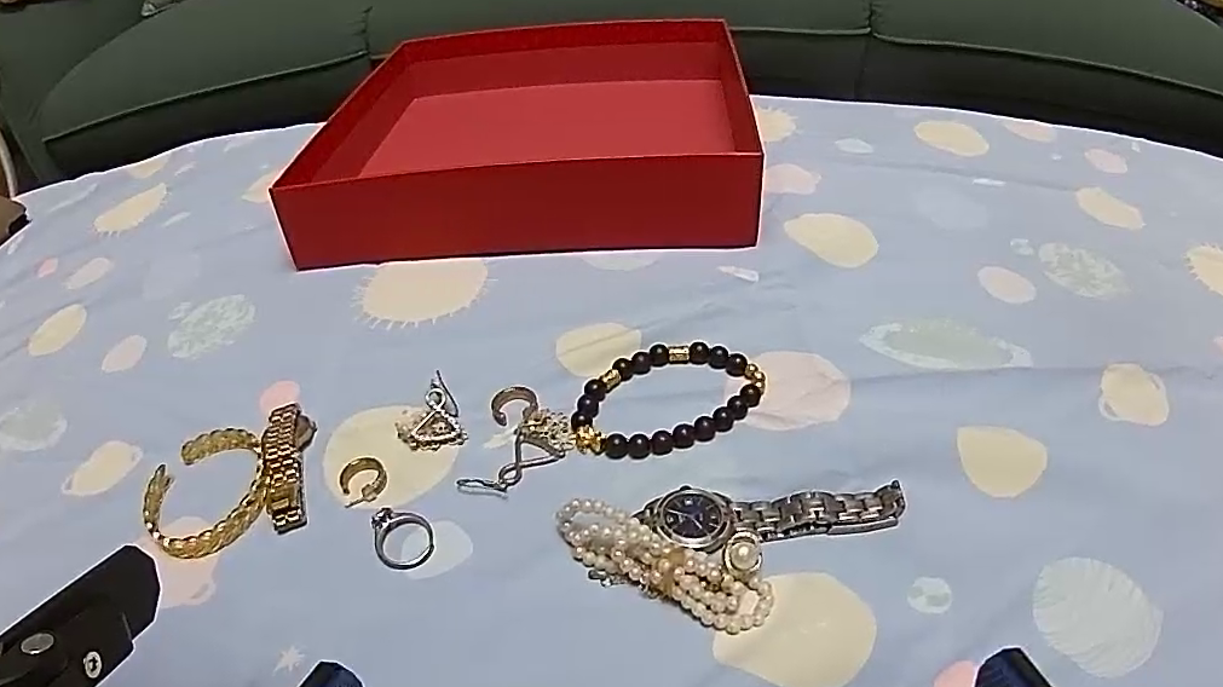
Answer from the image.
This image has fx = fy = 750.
Can you tell me which is farther away, the red box near [565, 134] or the watch near [707, 523]?
Answer: The red box.
how big is the jewelry near [639, 446] lengthwise
Measure in centimeters.
Answer: 7.5 centimetres.
How far does the jewelry near [639, 446] lie from the point of view of this shot (centimeters)?
Answer: 25.7 centimetres.
